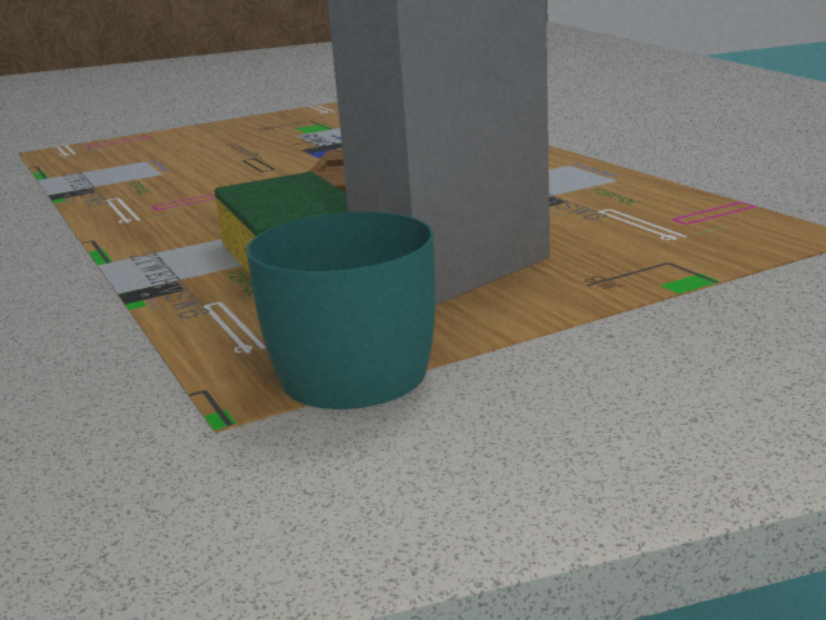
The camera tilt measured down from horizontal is 22°.
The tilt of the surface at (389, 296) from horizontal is 89°.
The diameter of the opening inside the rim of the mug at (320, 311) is 0.075 meters.
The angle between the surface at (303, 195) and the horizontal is 0°.
